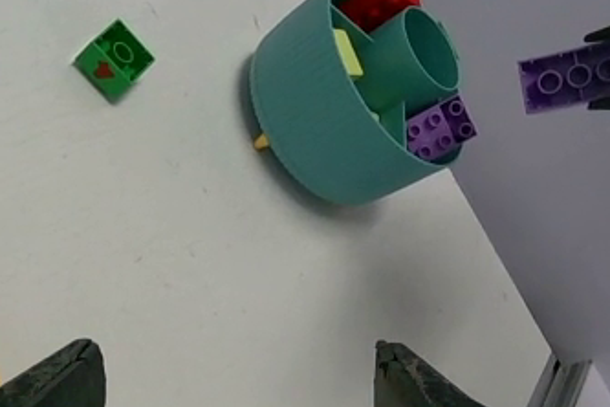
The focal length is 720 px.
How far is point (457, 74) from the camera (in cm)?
48.9
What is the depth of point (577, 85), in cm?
41.1
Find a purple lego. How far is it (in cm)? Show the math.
Position in the image: (603, 68)
Edge pixels: (575, 49), (586, 101)
Size in the image = sqrt((586 - 575)^2 + (101 - 49)^2) = 53 px
Actual size ≈ 3.1 cm
Depth = focal length * actual size / size in the image = 720 * 3.1 / 53 = 42.1 cm
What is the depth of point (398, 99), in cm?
47.3
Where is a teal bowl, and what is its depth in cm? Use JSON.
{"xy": [343, 151], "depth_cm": 46.3}
